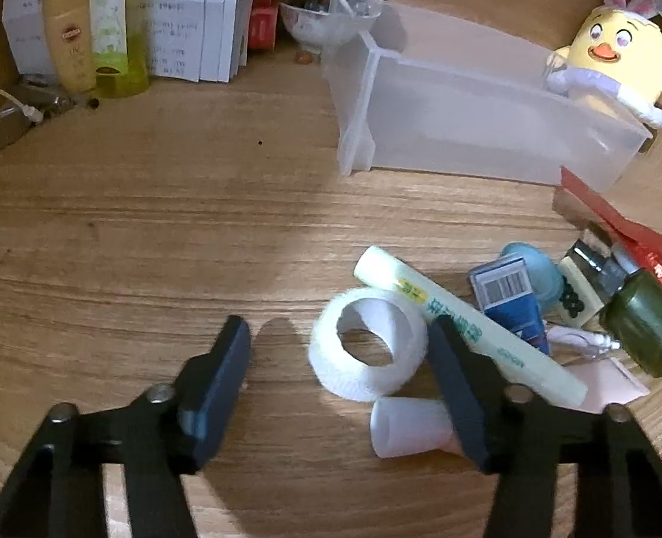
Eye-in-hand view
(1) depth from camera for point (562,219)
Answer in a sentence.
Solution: The camera is separated from point (562,219) by 8.6 inches.
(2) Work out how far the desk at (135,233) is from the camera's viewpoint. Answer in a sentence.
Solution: Judging by eye, the desk at (135,233) is 6.2 inches from the camera.
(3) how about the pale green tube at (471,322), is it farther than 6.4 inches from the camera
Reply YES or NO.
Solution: NO.
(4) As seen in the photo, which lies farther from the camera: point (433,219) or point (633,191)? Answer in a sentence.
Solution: Looking at point (433,219) and point (633,191), the one further back is point (633,191).
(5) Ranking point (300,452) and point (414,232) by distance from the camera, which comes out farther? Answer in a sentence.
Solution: Looking at point (300,452) and point (414,232), the one further back is point (414,232).
